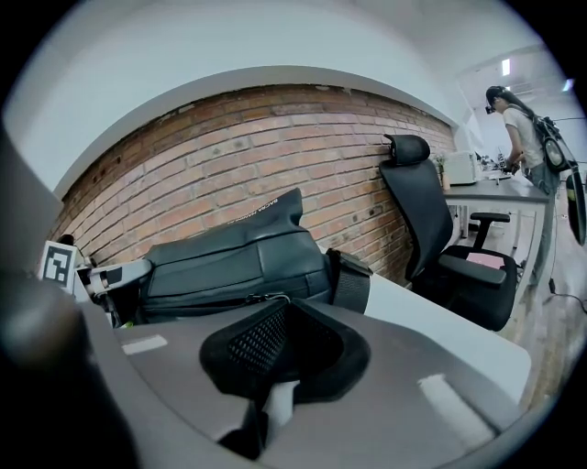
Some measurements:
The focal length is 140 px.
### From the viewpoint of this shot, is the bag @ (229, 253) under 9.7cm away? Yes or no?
No

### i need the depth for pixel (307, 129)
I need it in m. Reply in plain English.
The distance from the camera to pixel (307, 129) is 0.488m.

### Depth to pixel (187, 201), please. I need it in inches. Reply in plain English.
From the lens, pixel (187, 201) is about 16.2in away.

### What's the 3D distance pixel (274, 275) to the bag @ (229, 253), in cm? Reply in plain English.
The 3D distance between pixel (274, 275) and the bag @ (229, 253) comes to 5.5cm.

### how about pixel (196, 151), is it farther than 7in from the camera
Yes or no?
Yes

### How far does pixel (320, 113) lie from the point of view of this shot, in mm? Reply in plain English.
Pixel (320, 113) is at a depth of 491mm.

